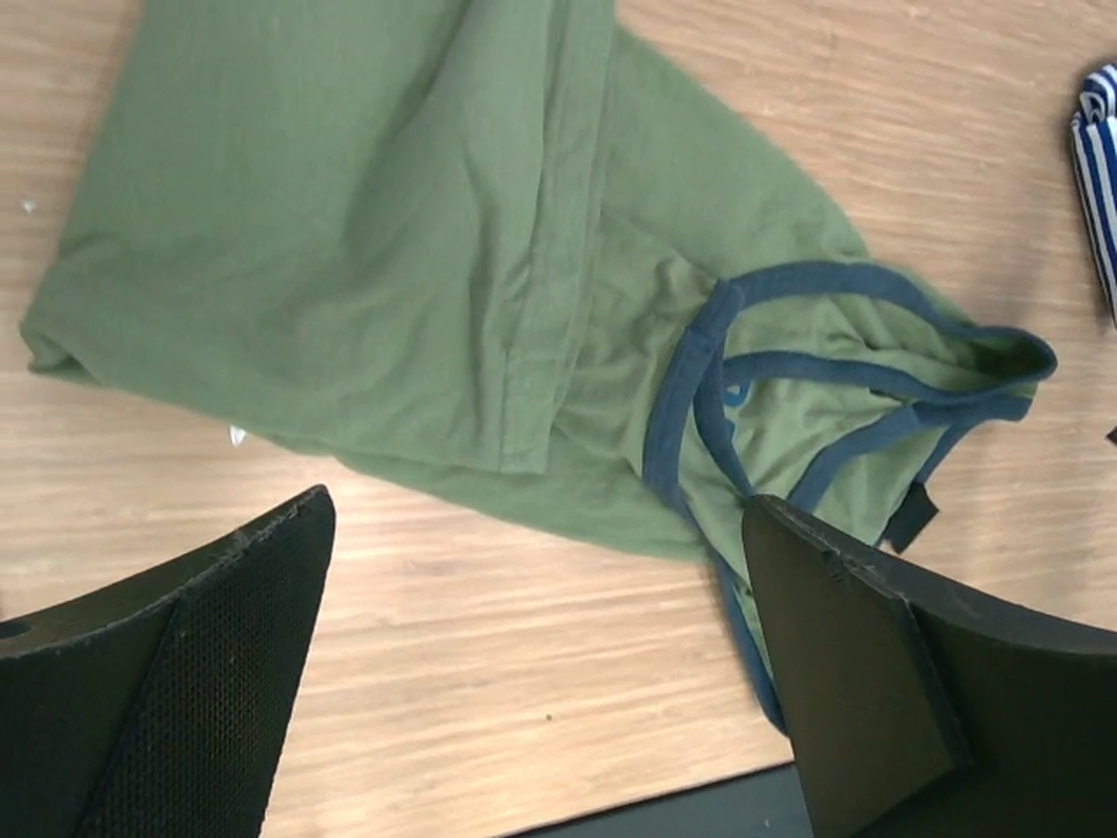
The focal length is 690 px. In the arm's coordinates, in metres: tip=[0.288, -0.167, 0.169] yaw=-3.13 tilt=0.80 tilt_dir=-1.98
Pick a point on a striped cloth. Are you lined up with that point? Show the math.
Striped cloth: at (1088, 149)
Spot straight below the gripper: (405, 409)
Gap right in the image ≈ 0.404 m
Gap up in the image ≈ 0.139 m
Image right, in the arm's axes = (cos(yaw), sin(yaw)) = (cos(-3.13), sin(-3.13)) = (-1.000, -0.012)
Image up, in the arm's axes = (-sin(yaw), cos(yaw)) = (0.012, -1.000)
Move = gap right × image right + gap up × image up = 0.404 × (-1.000, -0.012) + 0.139 × (0.012, -1.000) = (-0.402, -0.144) m
Target = tip + move = (0.288, -0.167) + (-0.402, -0.144) = (-0.114, -0.311) m
Length of the move = √((-0.402)² + (-0.144)²) = 0.427 m
Lined up (within 0.02 m)? 0.427 ≥ 0.02, so no
